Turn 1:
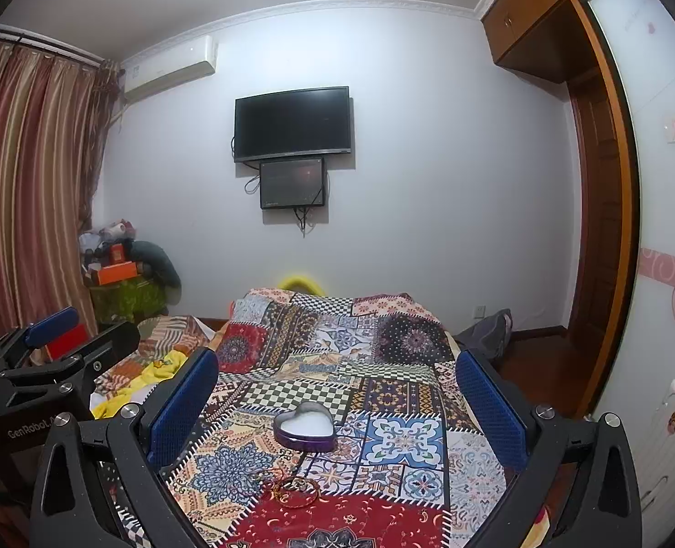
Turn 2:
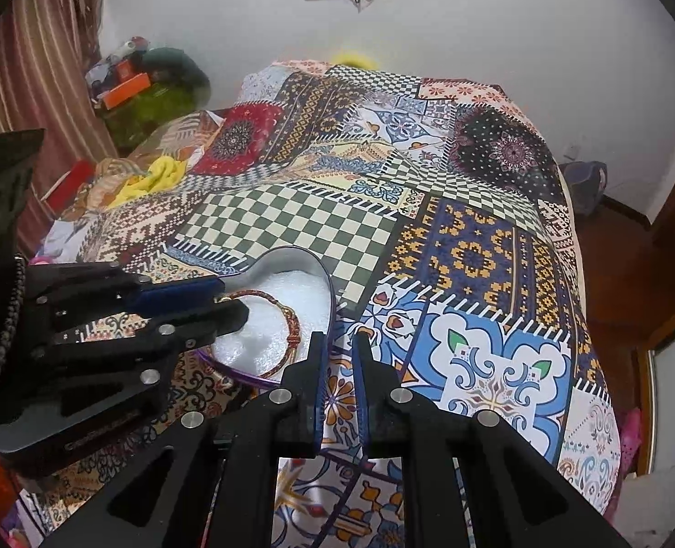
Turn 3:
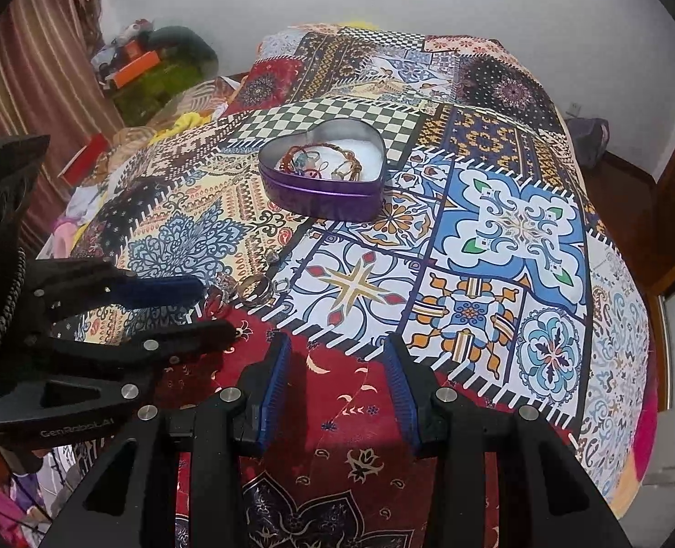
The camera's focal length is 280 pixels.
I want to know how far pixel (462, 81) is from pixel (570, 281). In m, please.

0.5 meters.

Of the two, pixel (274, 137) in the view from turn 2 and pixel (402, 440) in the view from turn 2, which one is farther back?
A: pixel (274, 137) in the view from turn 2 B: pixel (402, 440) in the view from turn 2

A

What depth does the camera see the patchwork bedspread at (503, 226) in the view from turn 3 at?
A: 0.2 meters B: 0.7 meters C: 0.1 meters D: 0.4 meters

A

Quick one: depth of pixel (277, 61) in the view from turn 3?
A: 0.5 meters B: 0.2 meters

A

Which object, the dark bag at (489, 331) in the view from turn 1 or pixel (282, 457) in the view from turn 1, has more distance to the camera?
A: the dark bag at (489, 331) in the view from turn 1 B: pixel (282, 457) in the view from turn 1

A

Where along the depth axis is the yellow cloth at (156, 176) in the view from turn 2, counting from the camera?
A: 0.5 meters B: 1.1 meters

A

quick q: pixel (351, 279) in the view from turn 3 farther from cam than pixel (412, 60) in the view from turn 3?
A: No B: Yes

A

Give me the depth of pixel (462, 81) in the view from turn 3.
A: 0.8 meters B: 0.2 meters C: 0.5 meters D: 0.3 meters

C

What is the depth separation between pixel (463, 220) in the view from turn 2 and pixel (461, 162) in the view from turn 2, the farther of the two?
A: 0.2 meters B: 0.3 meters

A

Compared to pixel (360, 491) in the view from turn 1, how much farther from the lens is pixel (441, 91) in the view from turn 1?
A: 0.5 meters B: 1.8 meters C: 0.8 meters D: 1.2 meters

D

